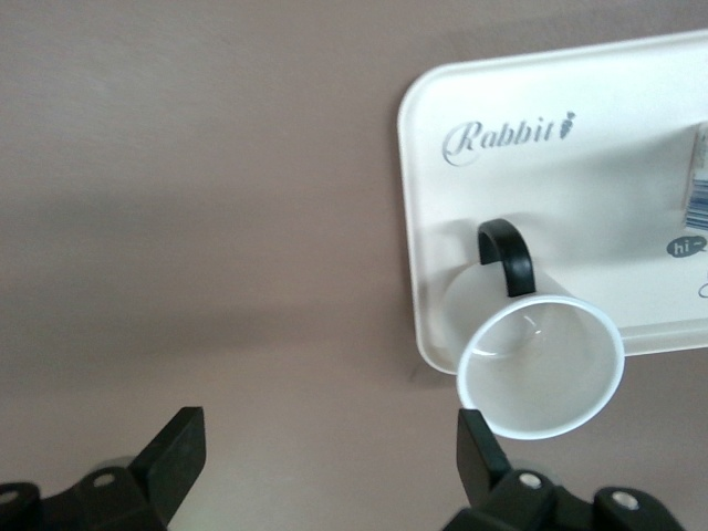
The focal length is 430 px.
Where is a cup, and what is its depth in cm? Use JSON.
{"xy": [539, 353], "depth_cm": 32.1}
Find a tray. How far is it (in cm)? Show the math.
Location: (566, 143)
Edge pixels: (406, 219), (686, 191)
Size in the image = sqrt((686 - 406)^2 + (219 - 191)^2) = 281 px
Actual size ≈ 19.6 cm
Distance = focal length * actual size / size in the image = 430 * 19.6 / 281 = 30.0 cm
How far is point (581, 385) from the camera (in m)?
0.269
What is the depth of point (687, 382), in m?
0.349
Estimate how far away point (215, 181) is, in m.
0.294
